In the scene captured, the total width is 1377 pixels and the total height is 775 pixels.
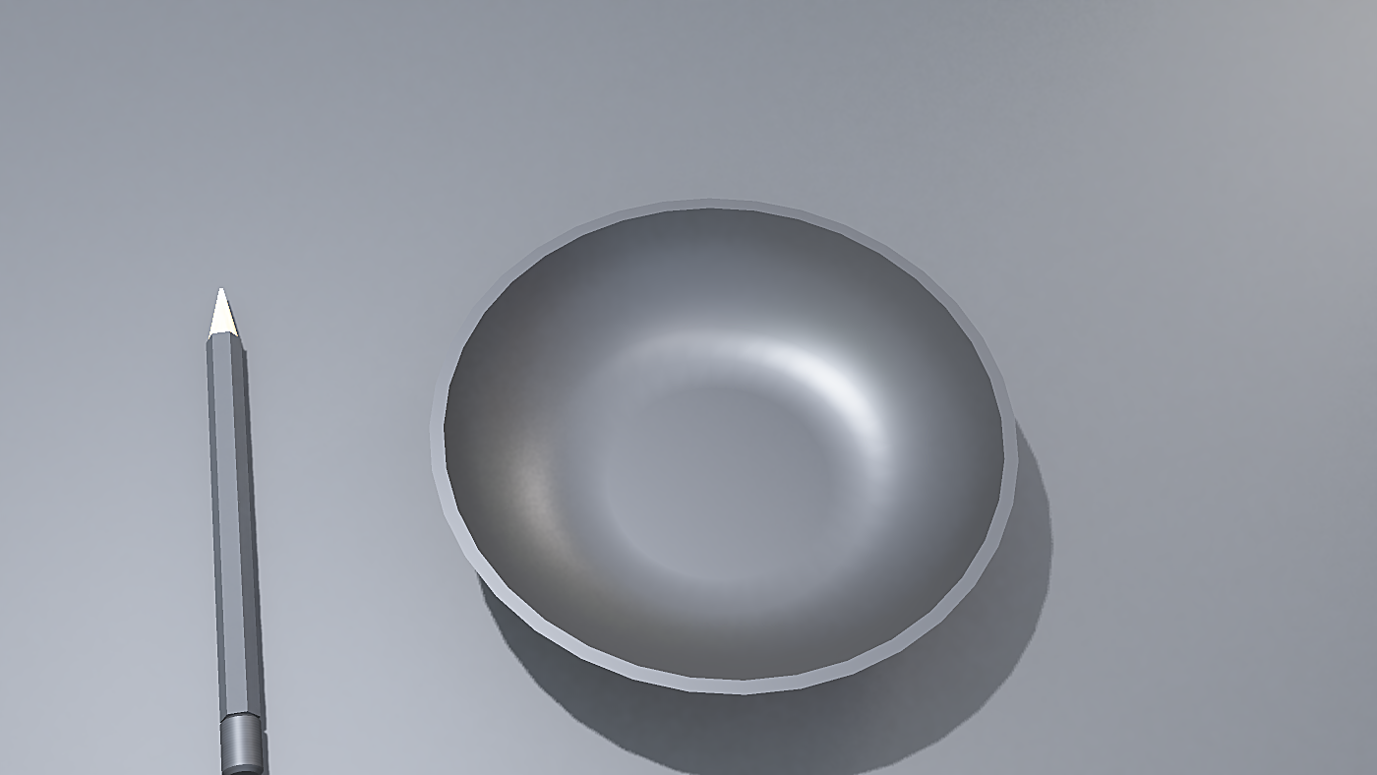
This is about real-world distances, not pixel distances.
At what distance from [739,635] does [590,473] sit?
2.07 inches

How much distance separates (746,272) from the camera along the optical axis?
40.4cm

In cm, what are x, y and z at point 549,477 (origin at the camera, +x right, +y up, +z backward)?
(-3.1, -2.0, -38.1)

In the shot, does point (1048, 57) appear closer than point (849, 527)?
No

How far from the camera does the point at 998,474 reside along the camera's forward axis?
0.362 meters

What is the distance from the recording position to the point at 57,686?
0.353 meters

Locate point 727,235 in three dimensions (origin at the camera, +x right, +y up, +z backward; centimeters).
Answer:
(0.9, 3.6, -40.2)

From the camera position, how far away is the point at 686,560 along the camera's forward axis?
37.2 centimetres

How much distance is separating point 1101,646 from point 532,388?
0.139 m

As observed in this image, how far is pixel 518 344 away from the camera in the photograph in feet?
1.269

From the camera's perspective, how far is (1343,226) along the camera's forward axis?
442 mm

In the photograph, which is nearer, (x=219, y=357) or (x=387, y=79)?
(x=219, y=357)

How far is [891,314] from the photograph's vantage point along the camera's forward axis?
39.5cm

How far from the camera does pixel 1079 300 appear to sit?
424mm

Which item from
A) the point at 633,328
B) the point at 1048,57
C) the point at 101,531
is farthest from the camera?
the point at 1048,57

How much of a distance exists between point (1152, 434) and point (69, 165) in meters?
0.278

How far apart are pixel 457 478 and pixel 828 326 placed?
0.099 meters
